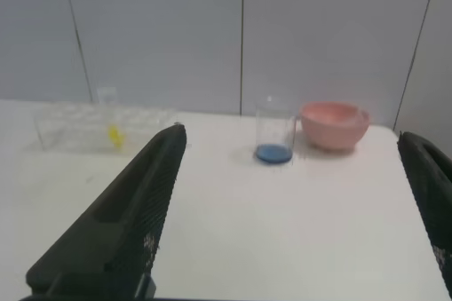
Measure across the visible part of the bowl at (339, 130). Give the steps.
Actual span ≈ 12.6 cm
Opposite edges: (302, 126), (368, 126)
Apparent span = 368 - 302 = 66 px
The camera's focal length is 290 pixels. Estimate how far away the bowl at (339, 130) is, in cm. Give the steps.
Distance from the camera = focal length * actual span / apparent span = 290 * 12.6 / 66 = 55.4 cm
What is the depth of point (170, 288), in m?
0.30
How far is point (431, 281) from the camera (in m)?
0.32
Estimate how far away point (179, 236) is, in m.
0.37
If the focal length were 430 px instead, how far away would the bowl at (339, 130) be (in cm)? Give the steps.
Distance from the camera = focal length * actual span / apparent span = 430 * 12.6 / 66 = 82.1 cm
